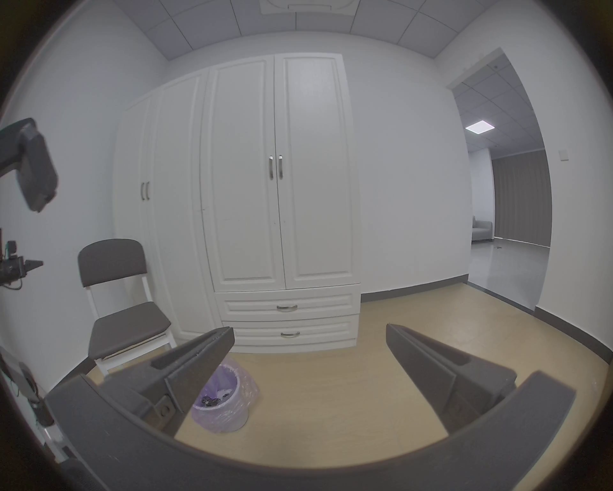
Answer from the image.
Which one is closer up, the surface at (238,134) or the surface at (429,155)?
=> the surface at (238,134)
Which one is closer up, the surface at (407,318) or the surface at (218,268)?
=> the surface at (218,268)
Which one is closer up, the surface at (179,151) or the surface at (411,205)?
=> the surface at (179,151)
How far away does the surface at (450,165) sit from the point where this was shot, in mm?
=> 1283 millimeters
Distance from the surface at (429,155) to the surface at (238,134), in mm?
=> 1663 millimeters
